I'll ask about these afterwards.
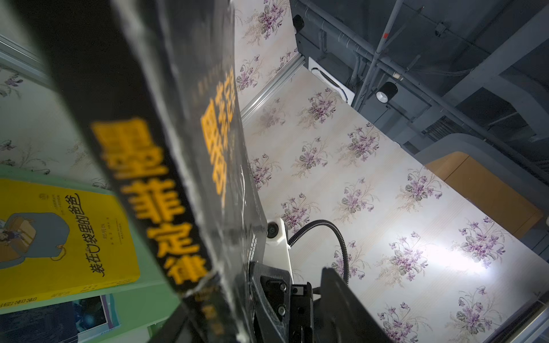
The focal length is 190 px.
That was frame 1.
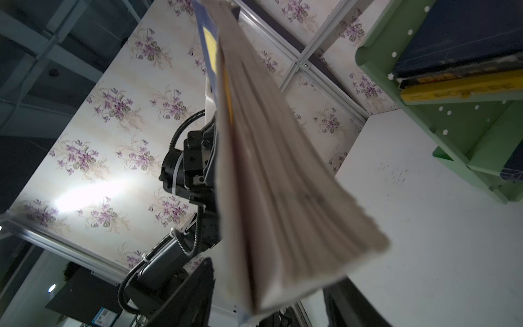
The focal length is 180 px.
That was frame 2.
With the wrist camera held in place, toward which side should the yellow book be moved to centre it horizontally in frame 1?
right
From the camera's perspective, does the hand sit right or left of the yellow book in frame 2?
left
